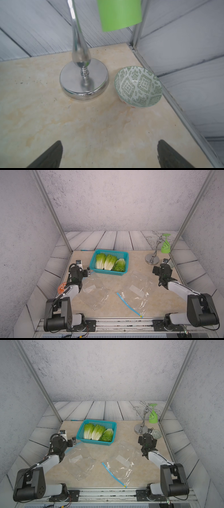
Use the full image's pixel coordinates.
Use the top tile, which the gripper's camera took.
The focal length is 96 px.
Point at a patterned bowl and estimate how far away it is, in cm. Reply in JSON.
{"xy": [138, 87], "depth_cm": 24.8}
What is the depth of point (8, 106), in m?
0.222
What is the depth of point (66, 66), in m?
0.269
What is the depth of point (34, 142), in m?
0.190
